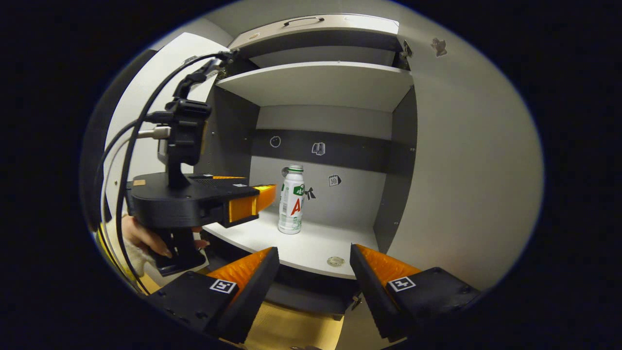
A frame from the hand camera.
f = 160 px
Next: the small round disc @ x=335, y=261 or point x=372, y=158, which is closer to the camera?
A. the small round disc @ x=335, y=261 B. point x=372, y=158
A
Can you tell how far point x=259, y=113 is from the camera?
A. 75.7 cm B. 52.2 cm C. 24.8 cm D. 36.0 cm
B
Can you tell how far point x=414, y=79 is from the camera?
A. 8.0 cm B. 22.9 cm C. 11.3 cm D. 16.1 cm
D
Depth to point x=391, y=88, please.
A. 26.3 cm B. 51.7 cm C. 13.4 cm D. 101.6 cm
A
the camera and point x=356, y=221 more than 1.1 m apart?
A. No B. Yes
A
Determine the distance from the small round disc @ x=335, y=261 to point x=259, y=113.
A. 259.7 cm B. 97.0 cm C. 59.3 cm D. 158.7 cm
C
